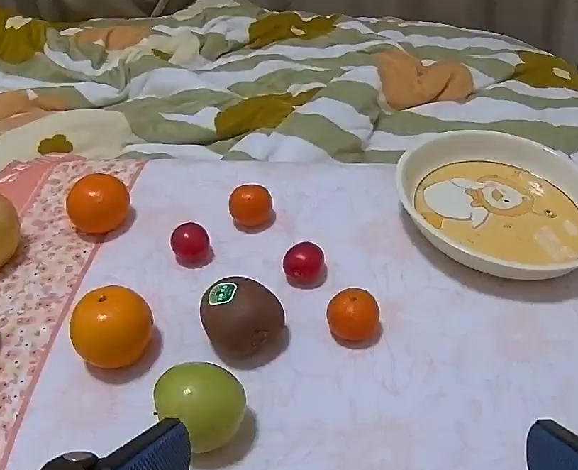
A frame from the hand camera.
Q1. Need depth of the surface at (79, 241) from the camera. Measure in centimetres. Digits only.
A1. 45.9

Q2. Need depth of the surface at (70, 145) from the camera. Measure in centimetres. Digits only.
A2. 90.7

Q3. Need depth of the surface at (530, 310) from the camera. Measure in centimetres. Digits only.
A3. 37.3

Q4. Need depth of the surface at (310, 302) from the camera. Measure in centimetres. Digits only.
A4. 39.1

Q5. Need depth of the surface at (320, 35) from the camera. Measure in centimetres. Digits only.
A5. 125.9

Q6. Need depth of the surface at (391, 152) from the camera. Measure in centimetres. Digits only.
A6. 88.9

